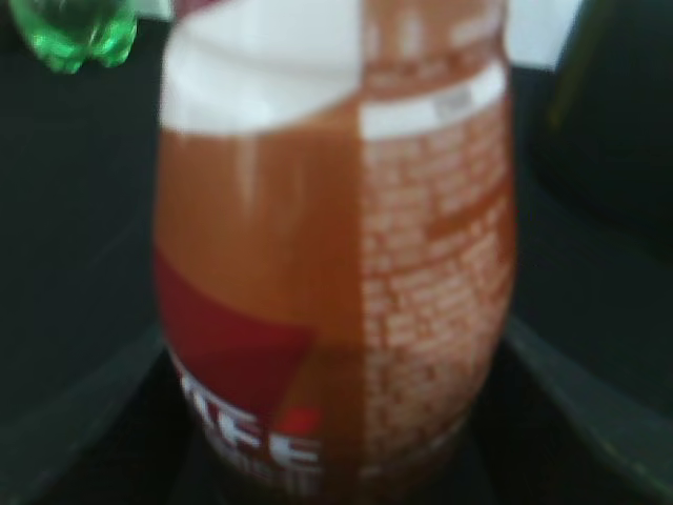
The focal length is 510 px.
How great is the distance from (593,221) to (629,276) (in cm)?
2.1

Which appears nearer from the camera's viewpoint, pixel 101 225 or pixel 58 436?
pixel 58 436

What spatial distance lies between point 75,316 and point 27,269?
0.023 meters

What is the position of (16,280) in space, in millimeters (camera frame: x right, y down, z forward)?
(-83, 12, 135)

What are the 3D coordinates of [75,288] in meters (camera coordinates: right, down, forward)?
(-0.067, 0.014, 0.133)

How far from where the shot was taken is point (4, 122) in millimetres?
189

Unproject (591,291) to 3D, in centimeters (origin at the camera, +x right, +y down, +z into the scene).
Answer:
(6.4, 1.5, 13.2)

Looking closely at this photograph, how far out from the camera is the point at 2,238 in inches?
5.71

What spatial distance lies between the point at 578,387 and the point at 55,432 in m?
0.075

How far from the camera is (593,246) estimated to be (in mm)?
143

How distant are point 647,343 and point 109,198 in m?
0.150

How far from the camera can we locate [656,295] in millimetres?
131

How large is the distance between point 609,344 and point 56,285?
0.447 feet

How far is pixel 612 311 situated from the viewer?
0.417 ft

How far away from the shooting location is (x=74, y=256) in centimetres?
14.1

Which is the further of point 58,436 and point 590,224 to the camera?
point 590,224

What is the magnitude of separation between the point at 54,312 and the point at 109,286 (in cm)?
1.4

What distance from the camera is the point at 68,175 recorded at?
16.6 centimetres

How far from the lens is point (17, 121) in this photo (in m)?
0.190

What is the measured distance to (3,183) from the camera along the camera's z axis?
0.536ft
